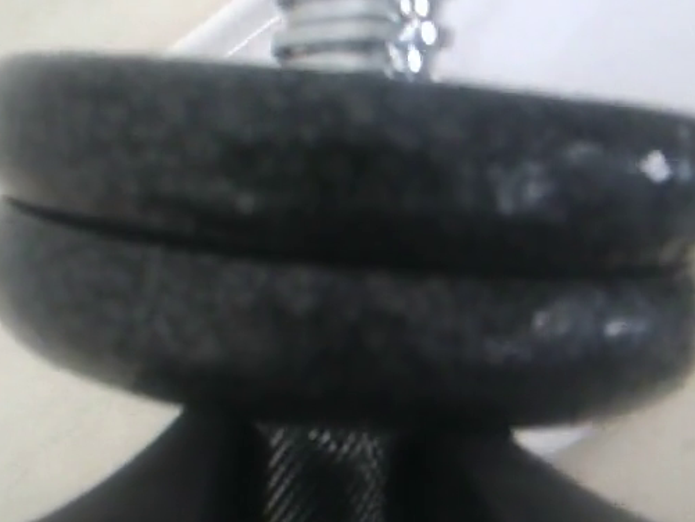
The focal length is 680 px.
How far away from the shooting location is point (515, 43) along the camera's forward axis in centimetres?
28.5

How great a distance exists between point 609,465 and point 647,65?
158 millimetres

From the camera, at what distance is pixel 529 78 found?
0.917ft

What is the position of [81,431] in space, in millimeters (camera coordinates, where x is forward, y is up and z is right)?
(235, -59, -92)

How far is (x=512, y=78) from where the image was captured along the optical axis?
0.917ft

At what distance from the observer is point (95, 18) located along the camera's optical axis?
29.5 centimetres

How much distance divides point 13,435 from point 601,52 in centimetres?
26.7

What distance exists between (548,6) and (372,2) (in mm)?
232

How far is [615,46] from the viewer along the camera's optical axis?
0.28 m

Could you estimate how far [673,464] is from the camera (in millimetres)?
228

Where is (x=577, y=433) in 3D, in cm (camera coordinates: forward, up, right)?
(23.2, -5.7, 7.6)

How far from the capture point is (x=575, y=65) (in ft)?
0.92

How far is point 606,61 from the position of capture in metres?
0.28

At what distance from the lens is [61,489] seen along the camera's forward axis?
0.23 meters

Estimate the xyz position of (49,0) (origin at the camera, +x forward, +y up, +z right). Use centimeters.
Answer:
(29.9, 11.5, -13.2)

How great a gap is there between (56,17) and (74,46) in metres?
0.02
